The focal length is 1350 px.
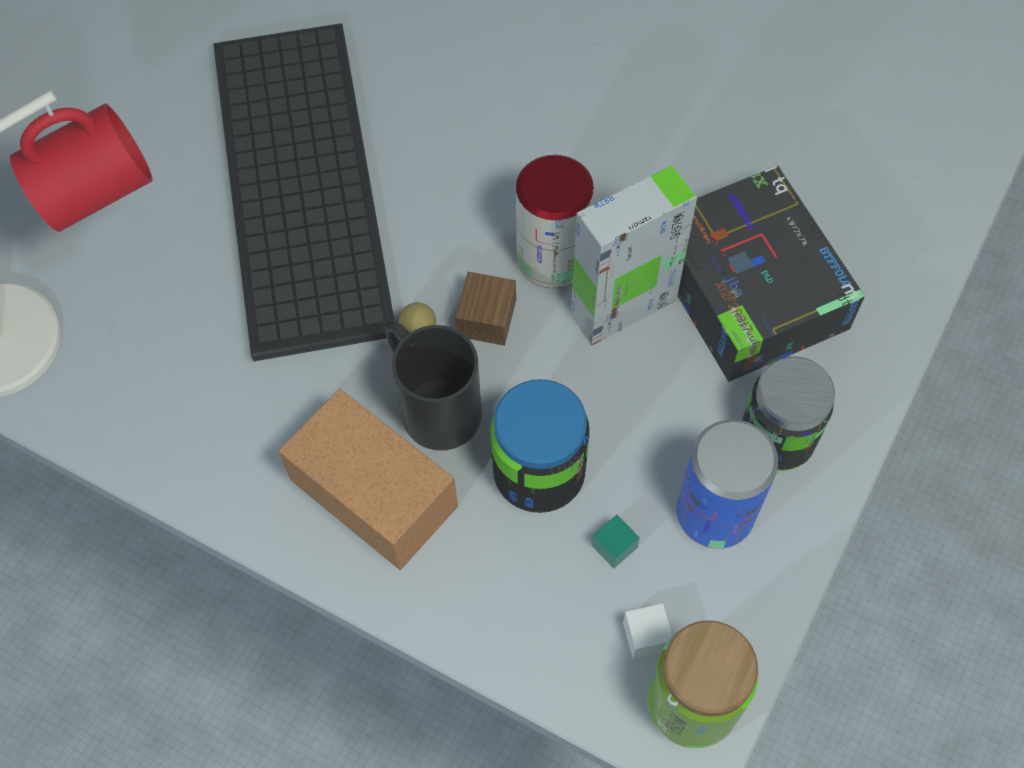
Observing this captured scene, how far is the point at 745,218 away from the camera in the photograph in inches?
46.84

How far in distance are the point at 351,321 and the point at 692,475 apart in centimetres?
35.0

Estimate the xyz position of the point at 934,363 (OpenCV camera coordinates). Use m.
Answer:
(0.646, -0.031, 2.063)

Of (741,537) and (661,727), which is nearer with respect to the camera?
(661,727)

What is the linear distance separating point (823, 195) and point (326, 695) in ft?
3.281

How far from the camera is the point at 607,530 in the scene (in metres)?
1.101

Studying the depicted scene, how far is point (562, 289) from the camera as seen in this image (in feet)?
4.040

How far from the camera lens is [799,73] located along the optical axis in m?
1.336

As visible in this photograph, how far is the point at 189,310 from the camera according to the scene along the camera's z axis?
1.226 m

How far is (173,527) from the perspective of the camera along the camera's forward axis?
113.7cm

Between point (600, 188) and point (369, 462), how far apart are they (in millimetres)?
372

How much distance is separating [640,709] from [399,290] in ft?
1.420

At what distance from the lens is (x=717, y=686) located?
952 mm

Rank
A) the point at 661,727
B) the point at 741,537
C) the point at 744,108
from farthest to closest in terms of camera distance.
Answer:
the point at 744,108, the point at 741,537, the point at 661,727

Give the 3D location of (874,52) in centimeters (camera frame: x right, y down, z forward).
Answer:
(36.2, -33.1, 134.7)

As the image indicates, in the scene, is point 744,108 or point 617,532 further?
point 744,108

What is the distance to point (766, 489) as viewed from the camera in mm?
1021

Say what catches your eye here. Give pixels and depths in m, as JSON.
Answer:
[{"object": "cube", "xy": [647, 630], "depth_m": 1.060}, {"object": "jar", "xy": [702, 683], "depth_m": 0.953}]
